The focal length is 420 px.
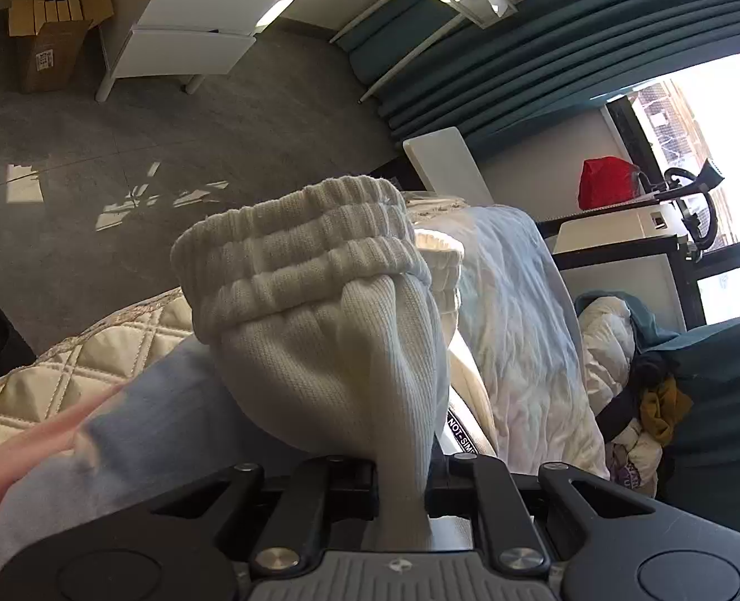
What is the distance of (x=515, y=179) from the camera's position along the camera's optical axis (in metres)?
1.62

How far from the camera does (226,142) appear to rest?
3.667 ft

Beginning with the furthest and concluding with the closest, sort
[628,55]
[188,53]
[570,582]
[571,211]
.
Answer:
[571,211]
[628,55]
[188,53]
[570,582]

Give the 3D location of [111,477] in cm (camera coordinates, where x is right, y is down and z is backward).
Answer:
(-11.3, 7.2, -14.1)

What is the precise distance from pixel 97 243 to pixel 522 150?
1.54m

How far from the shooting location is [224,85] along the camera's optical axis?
1.16 metres

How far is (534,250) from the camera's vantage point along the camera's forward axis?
0.60m

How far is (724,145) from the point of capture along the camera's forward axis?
1.15 metres

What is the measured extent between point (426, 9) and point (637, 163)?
1077mm

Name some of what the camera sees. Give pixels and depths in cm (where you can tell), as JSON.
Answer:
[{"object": "elastic waistband", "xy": [327, 290]}, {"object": "cream diamond-quilted bedspread", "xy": [62, 384], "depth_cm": 19.6}, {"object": "grey speckled floor", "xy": [118, 133], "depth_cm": 85.3}, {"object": "open brown cardboard box", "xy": [56, 15]}]

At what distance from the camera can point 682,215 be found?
1032 mm

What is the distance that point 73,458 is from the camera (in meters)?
0.14

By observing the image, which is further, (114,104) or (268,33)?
(268,33)

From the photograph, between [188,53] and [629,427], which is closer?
[188,53]

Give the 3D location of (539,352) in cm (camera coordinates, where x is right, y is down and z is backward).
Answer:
(23.0, 6.8, -52.6)

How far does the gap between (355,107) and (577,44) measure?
3.139ft

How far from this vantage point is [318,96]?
1.50 meters

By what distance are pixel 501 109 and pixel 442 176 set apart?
2.226 ft
